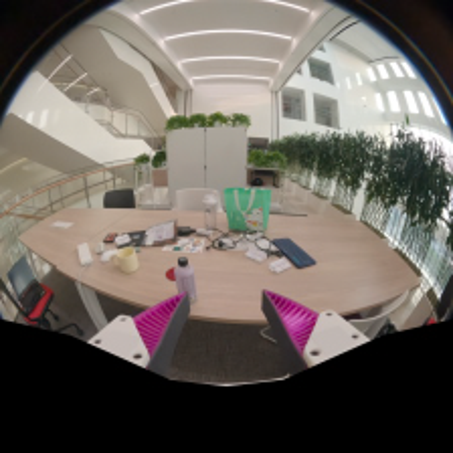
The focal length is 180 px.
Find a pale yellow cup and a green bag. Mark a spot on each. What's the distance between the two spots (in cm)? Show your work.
Pale yellow cup: at (124, 259), depth ~ 65.0 cm
Green bag: at (247, 209), depth ~ 106.1 cm
Gap across the image ~ 61.1 cm
Depth gap = 106.1 - 65.0 = 41.1 cm
Distance = sqrt(gap across the image**2 + depth gap**2) = sqrt(61.1**2 + 41.1**2) = 73.6 cm
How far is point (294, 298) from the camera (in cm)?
58.5
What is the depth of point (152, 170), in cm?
335.7
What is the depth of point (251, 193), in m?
1.02
